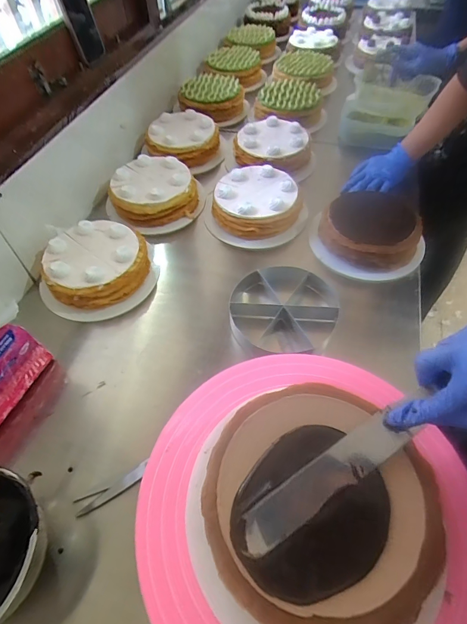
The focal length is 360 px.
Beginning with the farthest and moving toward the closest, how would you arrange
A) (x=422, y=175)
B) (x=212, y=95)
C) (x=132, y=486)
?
(x=212, y=95)
(x=422, y=175)
(x=132, y=486)

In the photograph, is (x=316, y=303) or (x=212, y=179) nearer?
(x=316, y=303)

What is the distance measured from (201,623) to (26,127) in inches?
27.42

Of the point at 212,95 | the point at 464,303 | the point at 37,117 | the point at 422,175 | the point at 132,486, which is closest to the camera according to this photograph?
the point at 132,486

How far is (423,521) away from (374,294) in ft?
1.355

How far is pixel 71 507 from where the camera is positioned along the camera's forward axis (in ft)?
1.449

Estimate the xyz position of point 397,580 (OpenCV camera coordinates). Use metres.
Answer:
(0.109, 0.179, 0.237)

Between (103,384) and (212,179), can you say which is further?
(212,179)

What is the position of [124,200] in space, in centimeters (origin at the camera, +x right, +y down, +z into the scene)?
(-21.8, -22.2, 71.1)

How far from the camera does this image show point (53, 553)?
16.35 inches

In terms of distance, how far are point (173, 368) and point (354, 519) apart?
1.135ft

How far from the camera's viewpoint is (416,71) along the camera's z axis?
89.5cm

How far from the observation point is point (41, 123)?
1.996ft

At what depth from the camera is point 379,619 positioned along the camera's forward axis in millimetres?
228

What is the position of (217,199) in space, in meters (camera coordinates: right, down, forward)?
(-0.032, -0.224, 0.711)

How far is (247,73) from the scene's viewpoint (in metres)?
1.057

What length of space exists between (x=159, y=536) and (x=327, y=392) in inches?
7.54

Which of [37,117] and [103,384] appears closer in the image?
[103,384]

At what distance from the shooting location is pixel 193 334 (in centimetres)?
58.6

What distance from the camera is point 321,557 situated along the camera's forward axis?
0.801ft

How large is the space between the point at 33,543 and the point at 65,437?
0.170m

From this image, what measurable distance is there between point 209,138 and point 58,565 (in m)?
0.853

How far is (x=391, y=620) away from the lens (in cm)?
22.8
